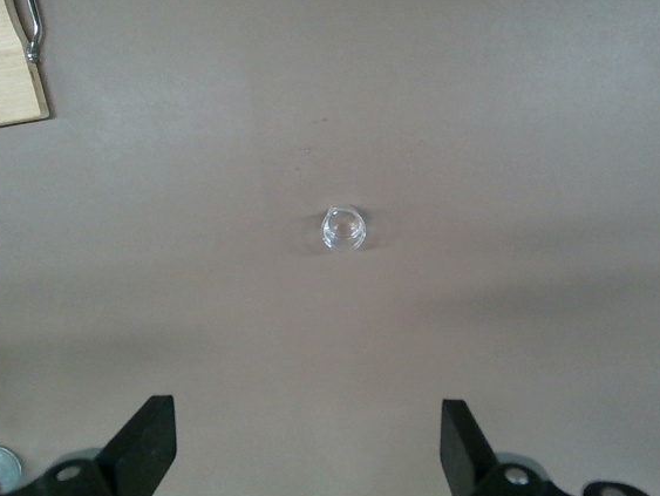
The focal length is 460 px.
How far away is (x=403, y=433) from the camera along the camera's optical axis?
60.8 cm

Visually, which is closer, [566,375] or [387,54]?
[387,54]

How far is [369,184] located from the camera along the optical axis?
537mm

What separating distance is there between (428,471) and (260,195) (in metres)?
0.436

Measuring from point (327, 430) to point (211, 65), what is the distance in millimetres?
483

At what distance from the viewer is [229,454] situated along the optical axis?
0.626 m

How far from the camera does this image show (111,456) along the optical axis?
0.115 meters

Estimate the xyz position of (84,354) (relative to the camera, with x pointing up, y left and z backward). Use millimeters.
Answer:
(-140, 322, -602)

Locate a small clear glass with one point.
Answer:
[344,230]

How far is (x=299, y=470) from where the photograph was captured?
2.057 feet

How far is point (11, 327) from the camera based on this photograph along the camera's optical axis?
0.598 m

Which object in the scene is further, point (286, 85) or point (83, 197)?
point (83, 197)

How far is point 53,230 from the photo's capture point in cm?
56.6

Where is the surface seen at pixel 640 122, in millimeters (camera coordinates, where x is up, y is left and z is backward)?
(145, -359, -508)

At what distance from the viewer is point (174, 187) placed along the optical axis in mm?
548

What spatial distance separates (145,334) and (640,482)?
695mm

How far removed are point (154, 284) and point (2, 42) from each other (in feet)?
1.032
